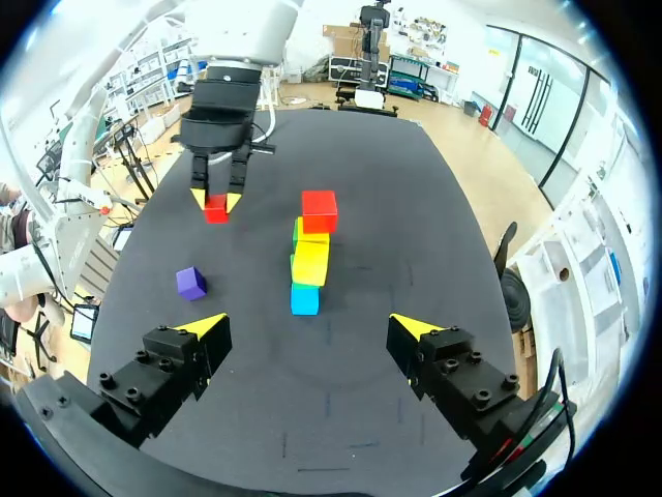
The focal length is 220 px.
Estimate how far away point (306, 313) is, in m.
0.246
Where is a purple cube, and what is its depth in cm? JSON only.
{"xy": [191, 287], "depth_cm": 23.2}
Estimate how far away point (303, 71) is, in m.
3.106
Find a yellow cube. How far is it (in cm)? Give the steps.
Pixel: (311, 256)
Edge pixels: (307, 284), (312, 242)
Span in the image = sqrt((312 - 307)^2 + (284 - 242)^2) = 42 px
Physical span: about 3.8 cm
Distance = focal length * physical span / span in the image = 220 * 3.8 / 42 = 19.9 cm
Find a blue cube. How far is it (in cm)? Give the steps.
Pixel: (304, 297)
Edge pixels: (291, 299), (319, 299)
Span in the image = 319 - 291 = 28 px
Physical span: about 3.1 cm
Distance = focal length * physical span / span in the image = 220 * 3.1 / 28 = 24.4 cm
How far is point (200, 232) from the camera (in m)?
0.317
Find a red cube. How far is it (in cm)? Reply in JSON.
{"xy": [321, 211], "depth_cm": 19.0}
